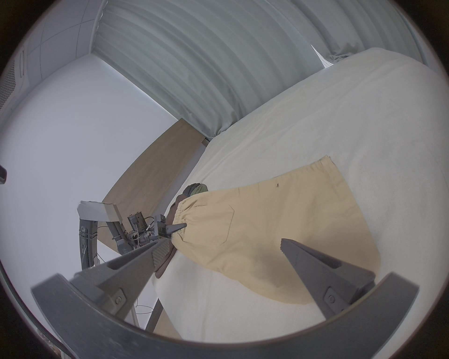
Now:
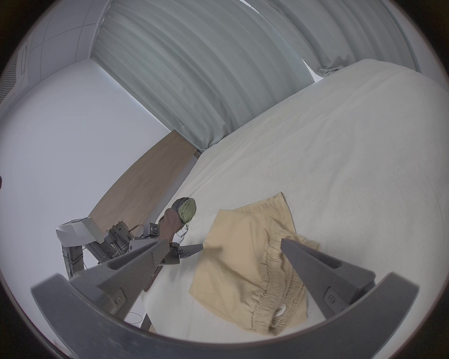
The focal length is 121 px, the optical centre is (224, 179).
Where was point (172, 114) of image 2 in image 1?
[179, 102]
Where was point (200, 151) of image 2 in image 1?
[208, 139]
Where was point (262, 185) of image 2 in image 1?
[277, 166]
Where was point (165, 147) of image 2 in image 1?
[174, 135]
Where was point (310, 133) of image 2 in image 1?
[323, 116]
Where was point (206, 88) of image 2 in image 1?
[213, 75]
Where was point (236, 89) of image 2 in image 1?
[244, 74]
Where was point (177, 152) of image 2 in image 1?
[185, 141]
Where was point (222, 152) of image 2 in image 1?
[232, 138]
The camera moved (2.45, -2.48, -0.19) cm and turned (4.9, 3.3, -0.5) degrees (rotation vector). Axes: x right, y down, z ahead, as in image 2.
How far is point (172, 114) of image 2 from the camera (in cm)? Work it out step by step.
In image 1: (179, 102)
Lens distortion: too large to triangulate
Depth ≈ 125.6 cm
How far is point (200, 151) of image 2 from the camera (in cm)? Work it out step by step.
In image 1: (208, 139)
Lens distortion: small
Corrected for the turn = (208, 139) rotated by (-4.9, -3.3, 0.5) degrees = (202, 150)
Disparity in x = 202 − 200 = 2 px, too small to triangulate
Depth ≈ 152.7 cm
